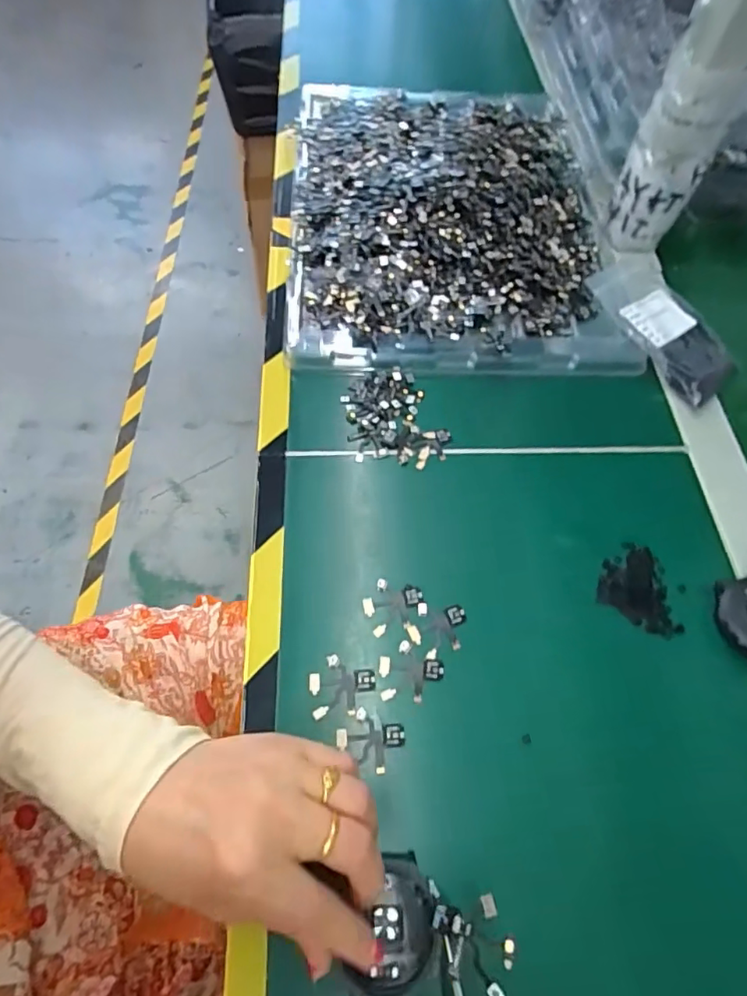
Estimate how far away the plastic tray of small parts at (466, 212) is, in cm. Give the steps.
Opposite edges: (287, 355), (645, 355)
Actual span ≈ 31.7 cm
Span in the image = 645 − 287 = 358 px
Focal length ≈ 530 px
Distance from the camera = focal length × actual span / span in the image = 530 × 31.7 / 358 = 46.9 cm
